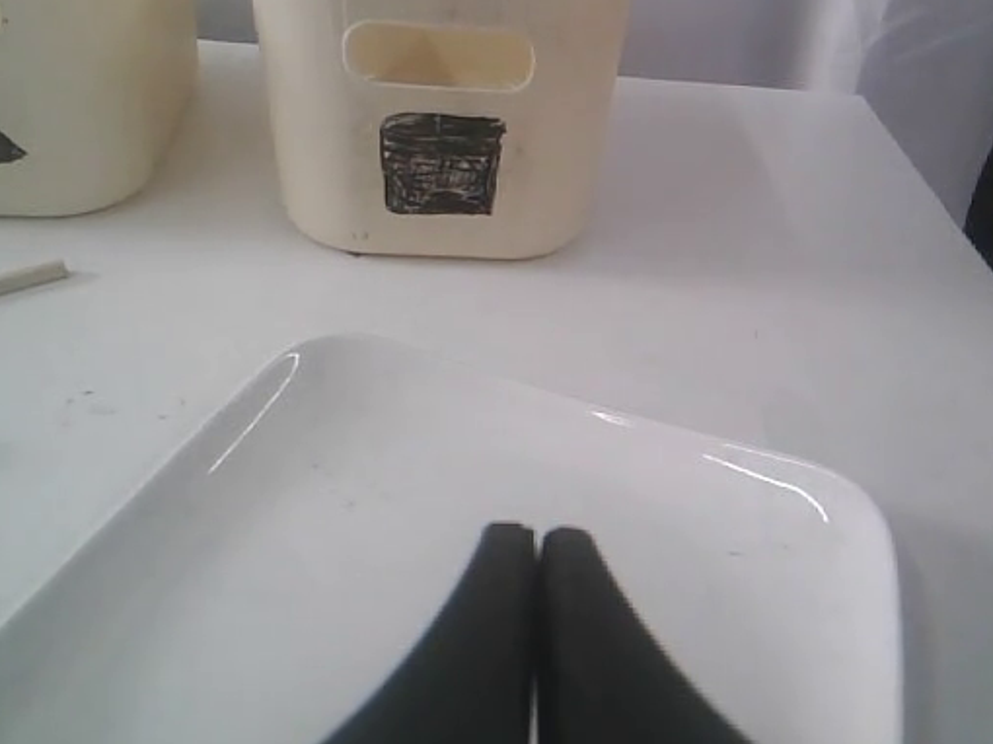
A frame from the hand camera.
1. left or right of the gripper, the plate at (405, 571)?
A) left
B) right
A
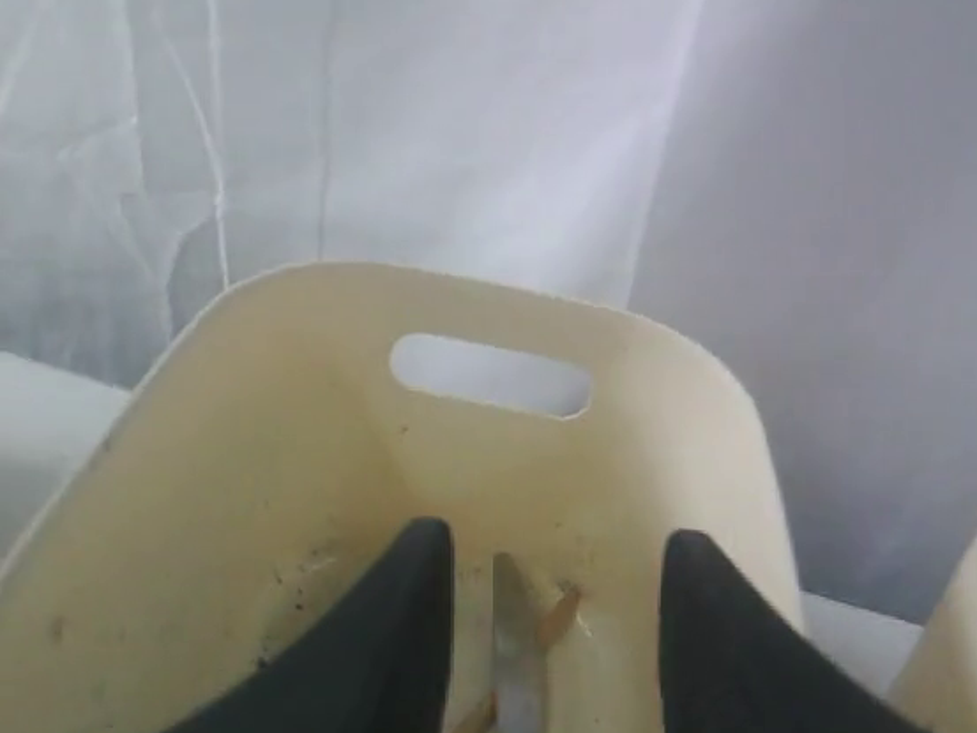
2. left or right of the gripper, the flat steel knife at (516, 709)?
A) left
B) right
A
